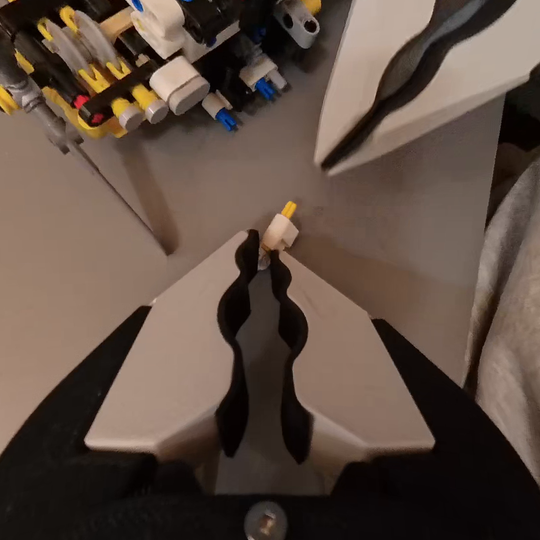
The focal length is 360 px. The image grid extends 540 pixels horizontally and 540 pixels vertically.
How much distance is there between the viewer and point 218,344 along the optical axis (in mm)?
85

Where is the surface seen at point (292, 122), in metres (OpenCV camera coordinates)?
(0.011, -0.071, 0.175)

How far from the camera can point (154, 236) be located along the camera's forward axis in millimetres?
145

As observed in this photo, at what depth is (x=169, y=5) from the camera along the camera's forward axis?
0.340ft

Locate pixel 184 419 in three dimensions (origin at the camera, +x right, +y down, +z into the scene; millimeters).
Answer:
(-16, 29, 67)

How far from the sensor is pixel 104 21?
0.387 ft

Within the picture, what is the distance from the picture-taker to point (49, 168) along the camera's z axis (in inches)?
5.52

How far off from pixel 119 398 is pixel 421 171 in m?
0.181

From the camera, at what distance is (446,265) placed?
0.600ft

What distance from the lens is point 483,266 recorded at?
0.628 feet

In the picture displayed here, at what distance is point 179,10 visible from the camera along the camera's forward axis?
0.105 metres

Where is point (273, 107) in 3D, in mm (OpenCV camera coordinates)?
(1, -77, 174)

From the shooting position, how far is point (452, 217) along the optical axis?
0.191 meters

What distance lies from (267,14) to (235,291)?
9.9 cm
